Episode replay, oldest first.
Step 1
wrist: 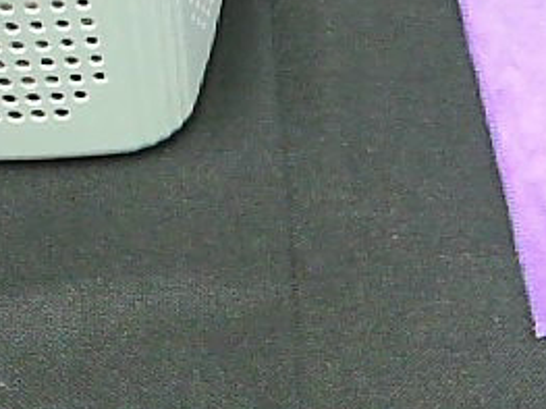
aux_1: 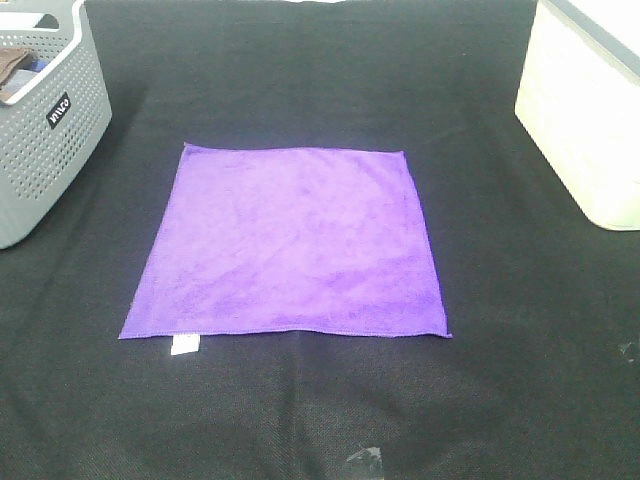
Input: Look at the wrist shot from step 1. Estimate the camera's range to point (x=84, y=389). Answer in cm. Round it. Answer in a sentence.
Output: From where the picture was taken, point (x=84, y=389) is about 41 cm away.
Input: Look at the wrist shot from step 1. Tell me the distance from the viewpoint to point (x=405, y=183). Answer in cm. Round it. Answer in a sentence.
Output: The depth of point (x=405, y=183) is 48 cm.
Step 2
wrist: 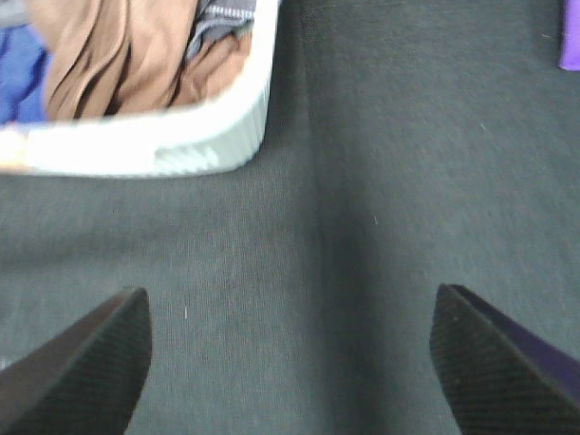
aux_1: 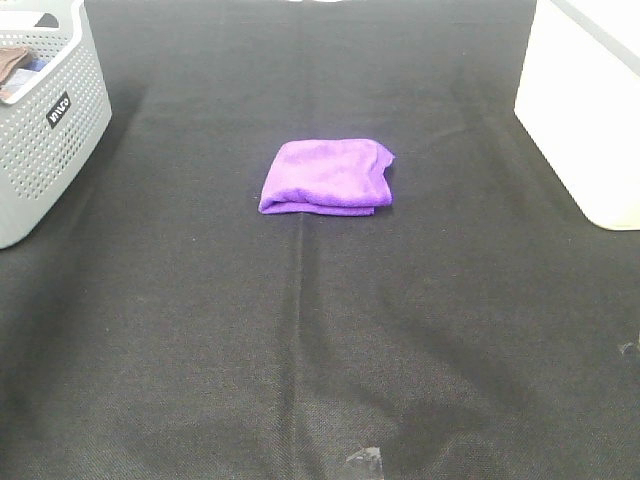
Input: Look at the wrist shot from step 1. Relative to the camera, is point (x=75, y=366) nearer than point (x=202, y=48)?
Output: Yes
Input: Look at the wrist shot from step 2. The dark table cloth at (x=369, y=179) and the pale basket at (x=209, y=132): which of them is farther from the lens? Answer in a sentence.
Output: Of the dark table cloth at (x=369, y=179) and the pale basket at (x=209, y=132), the more remote from the camera is the dark table cloth.
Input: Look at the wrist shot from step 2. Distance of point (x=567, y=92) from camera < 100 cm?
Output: Yes
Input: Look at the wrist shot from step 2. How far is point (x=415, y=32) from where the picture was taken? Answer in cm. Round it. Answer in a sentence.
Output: The distance from the camera to point (x=415, y=32) is 42 cm.
